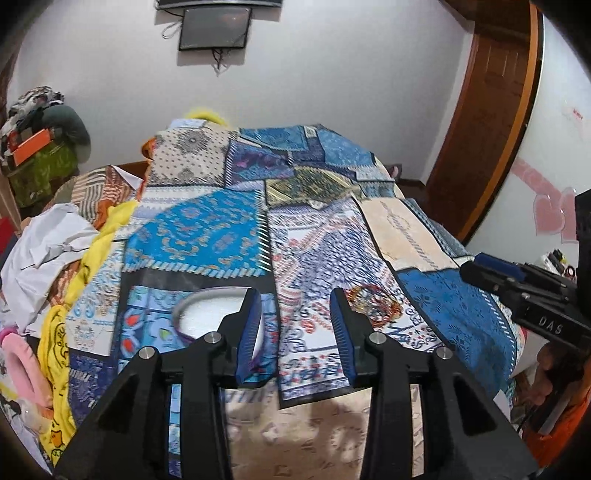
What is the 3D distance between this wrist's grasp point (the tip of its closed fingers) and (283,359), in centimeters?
9.5

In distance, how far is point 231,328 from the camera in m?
0.083

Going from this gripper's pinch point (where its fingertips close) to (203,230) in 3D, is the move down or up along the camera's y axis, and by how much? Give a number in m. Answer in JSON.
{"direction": "up", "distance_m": 0.047}

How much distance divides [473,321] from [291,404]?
25.8 centimetres

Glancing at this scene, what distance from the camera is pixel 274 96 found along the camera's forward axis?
1.265 meters

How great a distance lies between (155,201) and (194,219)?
0.239m

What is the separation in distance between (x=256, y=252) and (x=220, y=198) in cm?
18.4

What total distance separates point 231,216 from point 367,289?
0.816 ft

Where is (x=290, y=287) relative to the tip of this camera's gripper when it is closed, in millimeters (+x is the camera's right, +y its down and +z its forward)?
(-8, 28, 158)

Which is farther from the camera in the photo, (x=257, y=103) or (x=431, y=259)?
(x=257, y=103)

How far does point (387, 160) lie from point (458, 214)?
0.822 meters

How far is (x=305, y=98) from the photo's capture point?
1.328 metres

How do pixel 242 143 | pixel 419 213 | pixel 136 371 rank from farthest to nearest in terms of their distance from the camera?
pixel 242 143, pixel 419 213, pixel 136 371

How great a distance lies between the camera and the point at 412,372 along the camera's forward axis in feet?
0.204

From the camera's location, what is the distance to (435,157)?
1.892 m

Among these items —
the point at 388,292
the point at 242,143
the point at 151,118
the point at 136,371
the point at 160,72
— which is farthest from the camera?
the point at 151,118

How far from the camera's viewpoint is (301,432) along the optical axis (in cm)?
13.3

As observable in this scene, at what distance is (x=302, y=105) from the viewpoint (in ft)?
4.455

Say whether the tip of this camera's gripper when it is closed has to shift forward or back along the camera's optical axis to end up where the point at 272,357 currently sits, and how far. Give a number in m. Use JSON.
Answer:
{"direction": "forward", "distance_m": 0.077}

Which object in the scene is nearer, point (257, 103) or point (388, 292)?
point (388, 292)

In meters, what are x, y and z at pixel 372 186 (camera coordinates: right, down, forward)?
(0.234, -0.160, 0.662)

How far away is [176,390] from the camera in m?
0.166

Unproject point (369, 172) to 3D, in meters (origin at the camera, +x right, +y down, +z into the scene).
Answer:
(0.251, -0.227, 0.732)

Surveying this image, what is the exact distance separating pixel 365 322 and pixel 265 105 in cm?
152.7

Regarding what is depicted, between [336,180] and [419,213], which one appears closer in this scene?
[419,213]

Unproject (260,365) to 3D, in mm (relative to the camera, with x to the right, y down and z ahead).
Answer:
(-36, 130, 203)

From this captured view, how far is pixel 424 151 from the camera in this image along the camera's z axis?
1.888m
